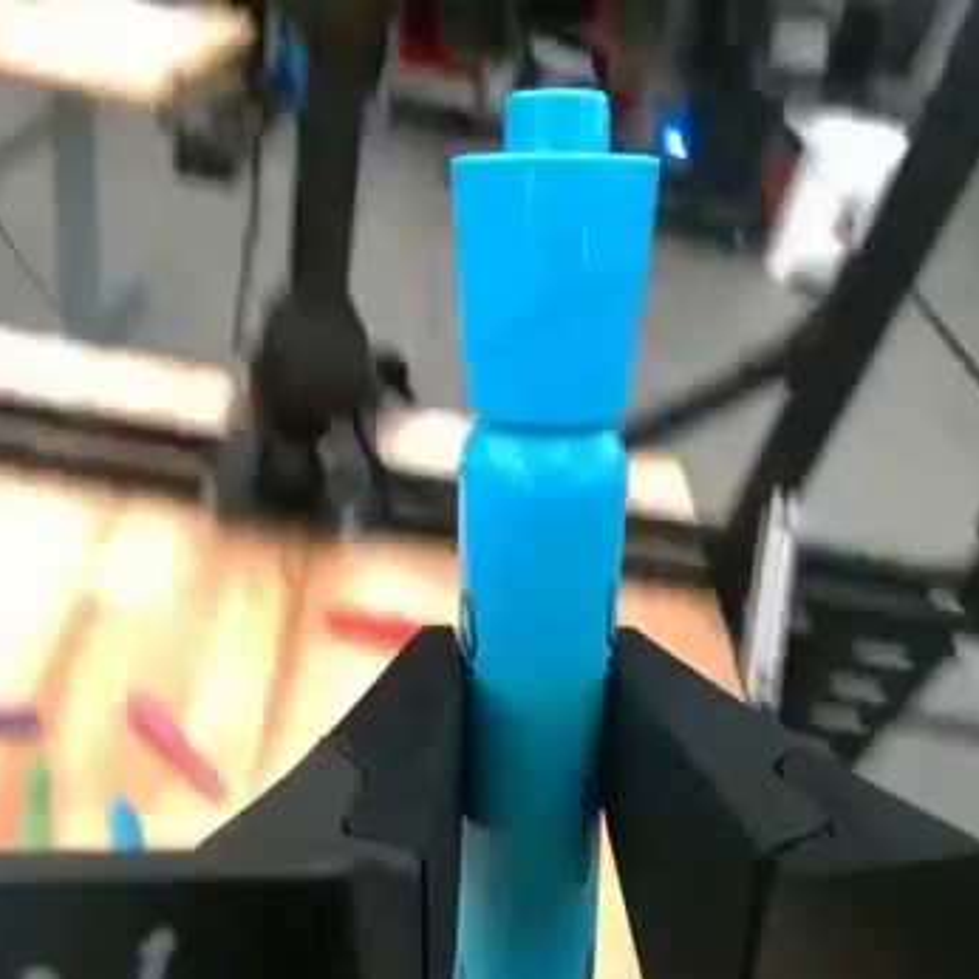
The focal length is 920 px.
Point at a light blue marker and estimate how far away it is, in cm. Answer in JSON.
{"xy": [541, 485], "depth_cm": 8.2}
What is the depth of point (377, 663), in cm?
62.7
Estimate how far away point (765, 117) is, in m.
3.622
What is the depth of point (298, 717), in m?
0.579
